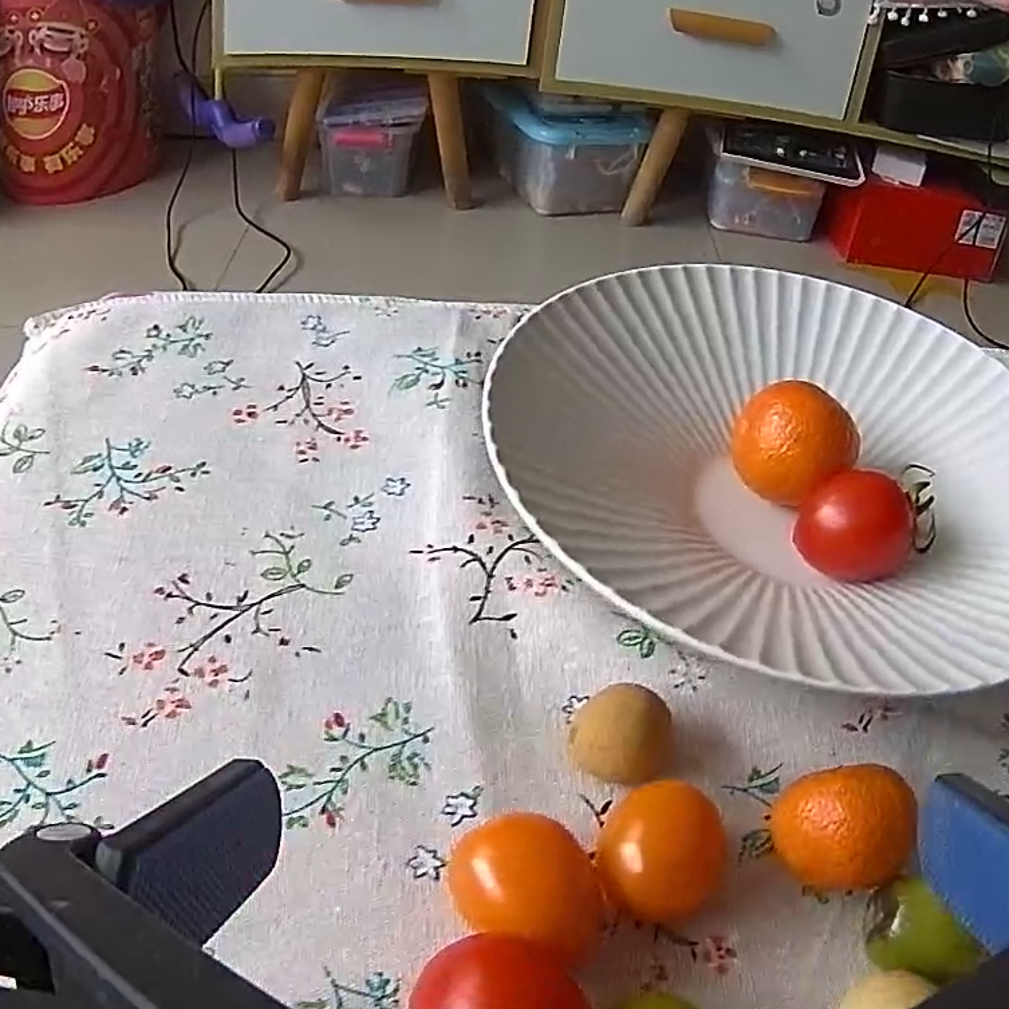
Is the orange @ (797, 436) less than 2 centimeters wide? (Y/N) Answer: N.
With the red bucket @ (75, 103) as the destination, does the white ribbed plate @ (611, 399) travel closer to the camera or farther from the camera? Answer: farther
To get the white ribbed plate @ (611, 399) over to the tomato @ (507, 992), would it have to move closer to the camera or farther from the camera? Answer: closer
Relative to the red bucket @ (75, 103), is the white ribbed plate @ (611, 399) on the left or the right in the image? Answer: right
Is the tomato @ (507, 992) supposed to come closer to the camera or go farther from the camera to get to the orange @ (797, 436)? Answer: farther
